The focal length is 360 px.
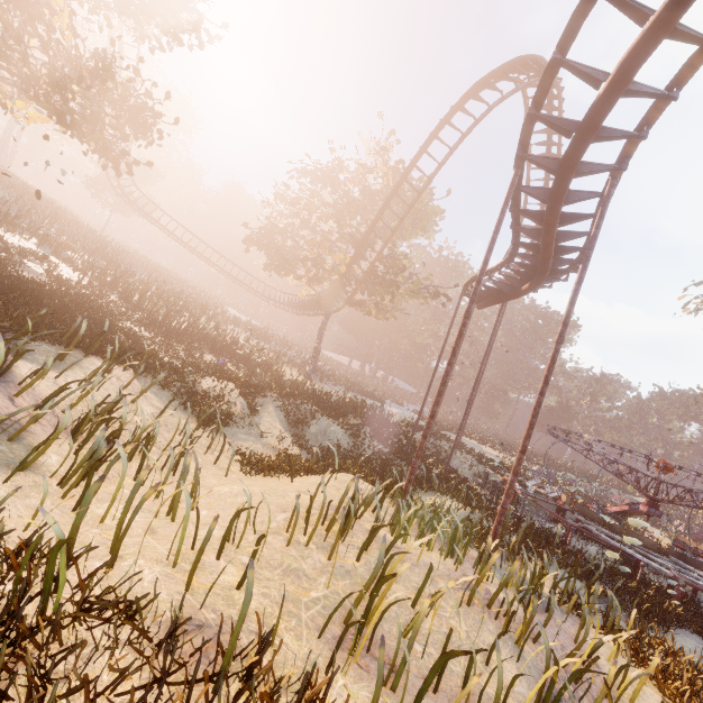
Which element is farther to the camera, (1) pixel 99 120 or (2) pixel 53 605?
(1) pixel 99 120

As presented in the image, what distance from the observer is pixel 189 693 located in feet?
8.16

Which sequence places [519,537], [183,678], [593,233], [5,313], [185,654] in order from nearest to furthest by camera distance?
[183,678], [185,654], [593,233], [5,313], [519,537]

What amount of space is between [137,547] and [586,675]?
7407 mm

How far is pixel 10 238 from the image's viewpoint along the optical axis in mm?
18318

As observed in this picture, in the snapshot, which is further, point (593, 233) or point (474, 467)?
point (474, 467)

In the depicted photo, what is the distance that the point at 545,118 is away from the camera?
23.9 ft

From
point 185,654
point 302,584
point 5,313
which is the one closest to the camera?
point 185,654

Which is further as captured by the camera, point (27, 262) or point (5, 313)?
point (27, 262)

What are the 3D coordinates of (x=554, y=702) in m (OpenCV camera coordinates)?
(2.63, 4.55, 4.63)

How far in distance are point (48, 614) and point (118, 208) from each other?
178ft

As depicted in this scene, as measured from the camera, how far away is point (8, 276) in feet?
36.3

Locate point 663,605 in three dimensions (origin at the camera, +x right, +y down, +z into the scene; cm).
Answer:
(910, 742, 1040)

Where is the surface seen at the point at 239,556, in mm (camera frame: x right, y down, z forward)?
(-1505, 2773, 4864)

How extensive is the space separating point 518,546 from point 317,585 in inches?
328

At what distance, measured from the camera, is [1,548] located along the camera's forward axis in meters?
3.71

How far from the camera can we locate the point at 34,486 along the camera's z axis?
16.0ft

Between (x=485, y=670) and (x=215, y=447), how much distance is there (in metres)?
8.02

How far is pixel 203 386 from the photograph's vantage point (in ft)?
42.3

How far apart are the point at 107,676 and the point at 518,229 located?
475 inches

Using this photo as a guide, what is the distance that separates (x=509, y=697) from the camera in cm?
452

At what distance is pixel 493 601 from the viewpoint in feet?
19.9

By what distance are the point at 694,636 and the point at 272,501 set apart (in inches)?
462
